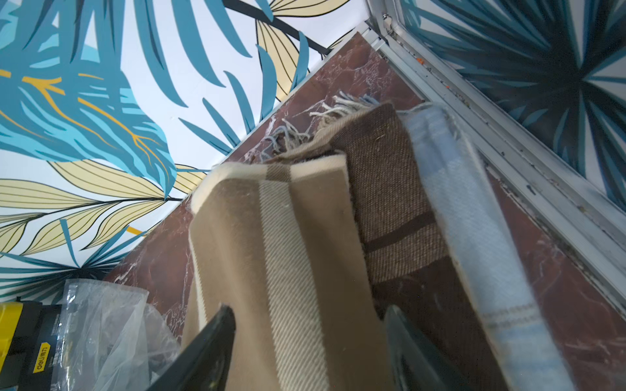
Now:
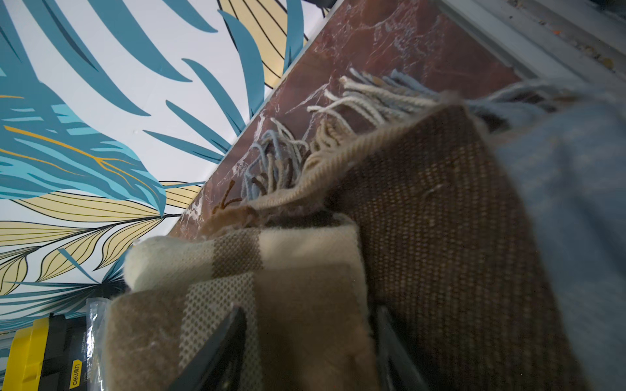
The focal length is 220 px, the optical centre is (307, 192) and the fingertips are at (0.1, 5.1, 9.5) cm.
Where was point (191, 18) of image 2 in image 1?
[236, 45]
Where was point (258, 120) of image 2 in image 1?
[269, 121]
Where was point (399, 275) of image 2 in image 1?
[364, 173]
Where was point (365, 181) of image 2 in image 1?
[350, 134]
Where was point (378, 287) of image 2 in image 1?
[354, 181]
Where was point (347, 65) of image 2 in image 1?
[337, 90]
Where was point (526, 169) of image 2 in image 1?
[414, 130]
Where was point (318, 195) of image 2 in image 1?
[327, 142]
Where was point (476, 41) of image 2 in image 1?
[406, 84]
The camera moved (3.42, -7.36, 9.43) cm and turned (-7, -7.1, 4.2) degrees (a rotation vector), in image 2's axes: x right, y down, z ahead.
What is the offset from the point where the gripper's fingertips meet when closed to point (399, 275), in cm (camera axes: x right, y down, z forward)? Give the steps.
Match in image 1: (364, 173)
Lens distortion: small
Corrected for the turn = (364, 173) rotated by (7, 7.1, -4.2) degrees = (393, 139)
Parallax in y = 139 - 275 = -136 px
Pixels from centre = 139 - 192 = -53 px
Depth = (focal length * move down - pixels from centre * move ahead) / parallax = (220 * (-7.36) - (-53) * 9.43) / (-136) = (-1619.2 - (-499.79)) / (-136) = -1119.41 / (-136) = 8.2 cm
Right of the camera ≈ 3.5 cm
Down from the camera ≈ 2.9 cm
Offset = (right, down, depth) - fingertips = (3.5, 2.9, 8.2) - (0.1, 5.1, 9.5) = (3.4, -2.2, -1.3) cm
Between the fingers? no
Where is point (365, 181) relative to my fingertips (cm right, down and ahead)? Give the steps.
Match in image 1: (350, 134)
Lens distortion: small, but non-square pixels can throw off triangulation
Depth by eye ≈ 9.7 cm
Right of the camera = (x - centre x) * depth / focal length = (365 - 307) * 9.7 / 220 = 2.6 cm
Down from the camera = (y - centre y) * depth / focal length = (181 - 192) * 9.7 / 220 = -0.5 cm
Offset = (right, down, depth) - fingertips = (2.6, -0.5, 9.7) - (0.1, 5.1, 9.5) = (2.5, -5.6, 0.2) cm
Between the fingers? no
